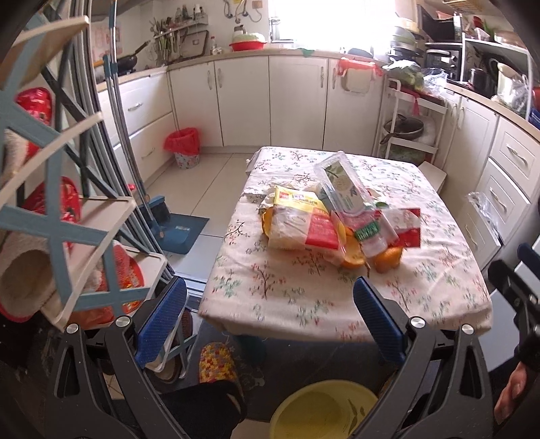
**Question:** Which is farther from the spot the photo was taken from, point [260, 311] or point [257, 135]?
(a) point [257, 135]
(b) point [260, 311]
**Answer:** a

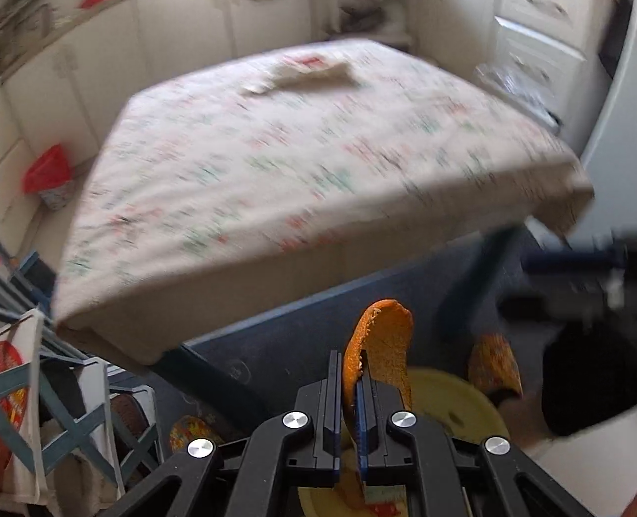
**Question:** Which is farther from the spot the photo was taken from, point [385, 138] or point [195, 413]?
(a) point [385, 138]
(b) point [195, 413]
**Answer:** b

